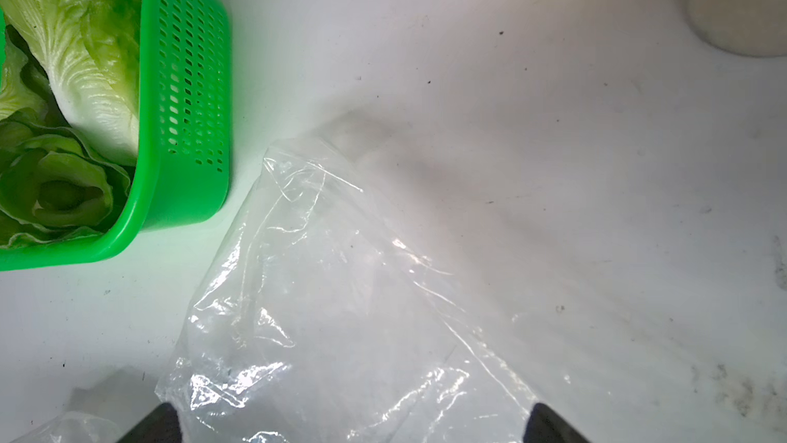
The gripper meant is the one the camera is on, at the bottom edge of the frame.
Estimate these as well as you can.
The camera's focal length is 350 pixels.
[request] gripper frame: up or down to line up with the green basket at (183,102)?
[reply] Shift up.
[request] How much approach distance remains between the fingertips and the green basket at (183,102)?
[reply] About 19.5 cm.
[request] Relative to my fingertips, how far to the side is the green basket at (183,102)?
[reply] I'd say 12.1 cm left.
